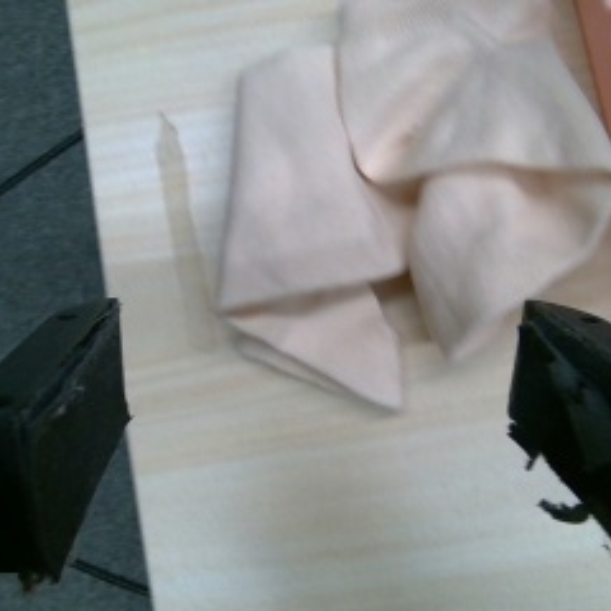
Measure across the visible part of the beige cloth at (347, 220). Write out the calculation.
Physical span ≈ 13.7 cm
Endpoints: (228, 315), (557, 54)
Span in pixels = sqrt((557 - 228)^2 + (315 - 54)^2) = 420 px
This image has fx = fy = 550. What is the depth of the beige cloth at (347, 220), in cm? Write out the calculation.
Distance from the camera = focal length * physical span / span in pixels = 550 * 13.7 / 420 = 17.9 cm
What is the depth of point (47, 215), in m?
0.853
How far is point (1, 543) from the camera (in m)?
0.069
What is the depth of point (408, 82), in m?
0.195
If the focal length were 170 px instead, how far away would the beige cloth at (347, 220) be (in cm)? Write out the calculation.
Distance from the camera = focal length * physical span / span in pixels = 170 * 13.7 / 420 = 5.5 cm
